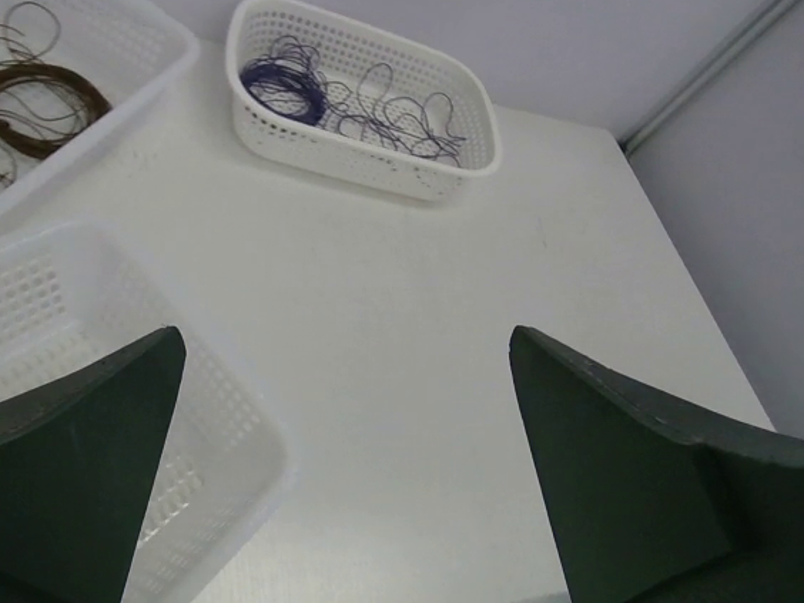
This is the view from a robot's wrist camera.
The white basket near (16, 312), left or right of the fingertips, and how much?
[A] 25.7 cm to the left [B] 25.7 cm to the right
A
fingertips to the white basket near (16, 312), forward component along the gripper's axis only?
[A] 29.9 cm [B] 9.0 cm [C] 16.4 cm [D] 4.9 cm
C
